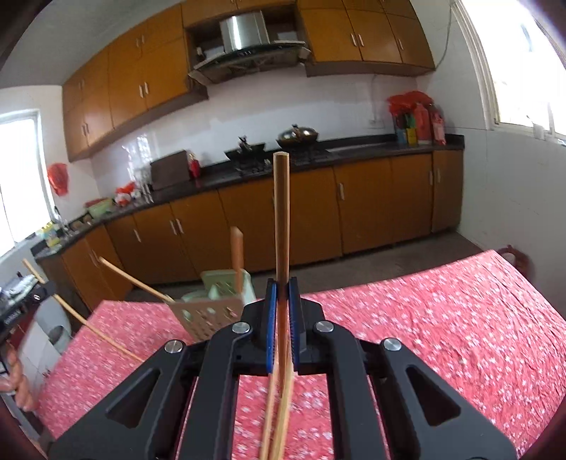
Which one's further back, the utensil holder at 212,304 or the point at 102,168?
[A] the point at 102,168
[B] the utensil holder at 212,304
A
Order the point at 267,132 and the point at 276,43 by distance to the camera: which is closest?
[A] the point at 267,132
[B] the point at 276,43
B
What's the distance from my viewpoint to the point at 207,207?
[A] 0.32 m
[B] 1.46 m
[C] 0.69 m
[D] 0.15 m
B
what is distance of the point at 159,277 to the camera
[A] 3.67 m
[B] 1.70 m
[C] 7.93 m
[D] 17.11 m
B
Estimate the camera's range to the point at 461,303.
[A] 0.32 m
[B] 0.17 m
A
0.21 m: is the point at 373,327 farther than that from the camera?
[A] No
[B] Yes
B
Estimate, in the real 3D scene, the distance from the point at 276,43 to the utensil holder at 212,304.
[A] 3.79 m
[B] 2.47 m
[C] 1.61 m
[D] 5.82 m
C
